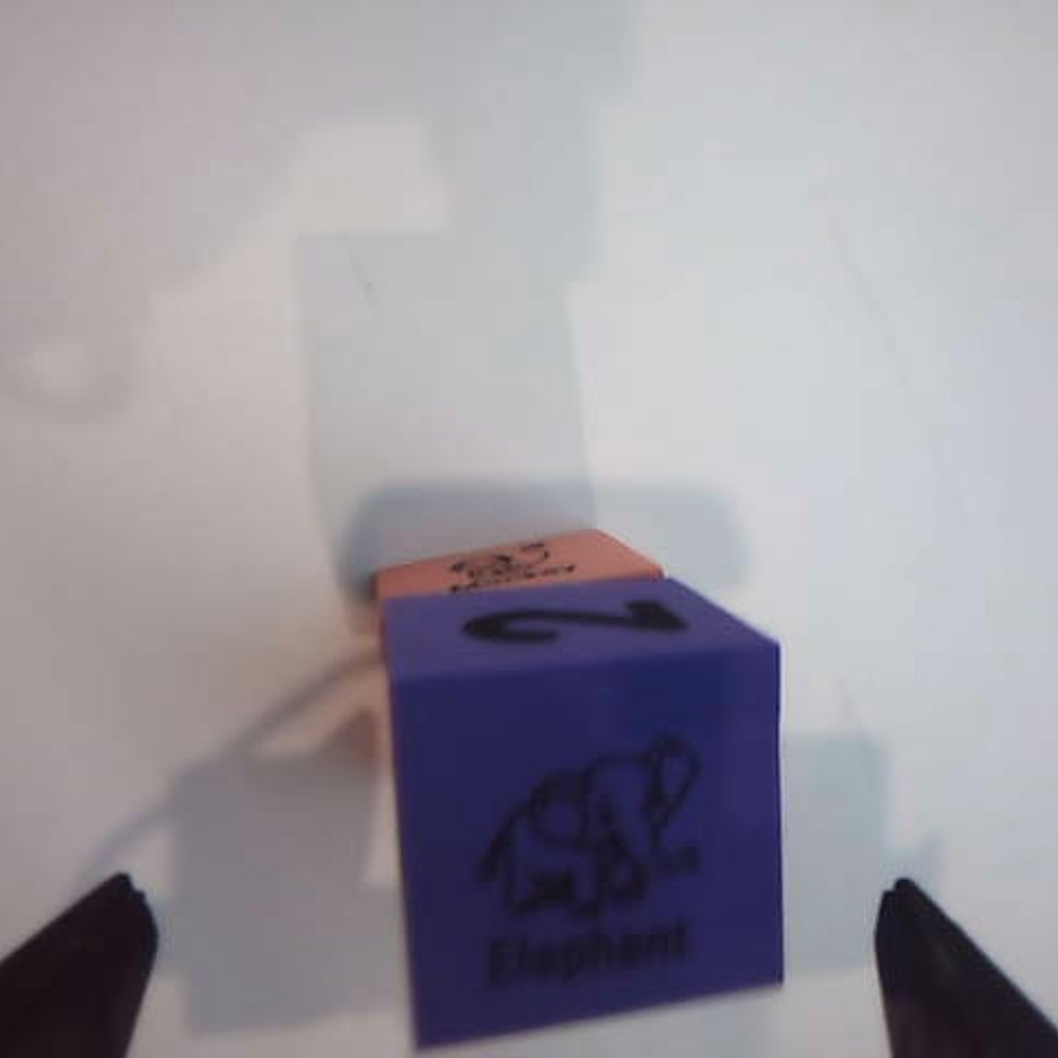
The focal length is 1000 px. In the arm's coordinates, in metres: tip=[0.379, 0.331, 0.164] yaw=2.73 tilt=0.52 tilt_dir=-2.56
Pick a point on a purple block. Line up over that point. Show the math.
Purple block: pixel (587, 807)
Spot straight below the gripper: (473, 807)
Error right in the picture ≈ 0.014 m
Error up in the picture ≈ -0.002 m
Picture right, in the arm's axes = (cos(yaw), sin(yaw)) = (cos(2.73), sin(2.73)) = (-0.916, 0.400)
Picture up, in the arm's axes = (-sin(yaw), cos(yaw)) = (-0.400, -0.916)
Move = error right × picture right + error up × picture up = 0.014 × (-0.916, 0.400) + (-0.002) × (-0.400, -0.916) = (-0.012, 0.007) m
New position = tip + move = (0.379, 0.331) + (-0.012, 0.007) = (0.367, 0.338) m
Distance to move = √((-0.012)² + 0.007²) = 0.014 m
Lined up before the move (within 0.02 m)? 0.014 < 0.02, so yes
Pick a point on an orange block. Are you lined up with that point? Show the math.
Orange block: pixel (516, 569)
Spot straight below the gripper: (473, 807)
Error right in the picture ≈ 0.019 m
Error up in the picture ≈ 0.017 m
Picture right, in the arm's axes = (cos(yaw), sin(yaw)) = (cos(2.73), sin(2.73)) = (-0.916, 0.400)
Picture up, in the arm's axes = (-sin(yaw), cos(yaw)) = (-0.400, -0.916)
Move = error right × picture right + error up × picture up = 0.019 × (-0.916, 0.400) + 0.017 × (-0.400, -0.916) = (-0.024, -0.008) m
New position = tip + move = (0.379, 0.331) + (-0.024, -0.008) = (0.355, 0.323) m
Distance to move = √((-0.024)² + (-0.008)²) = 0.025 m
Lined up (within 0.02 m)? 0.025 ≥ 0.02, so no
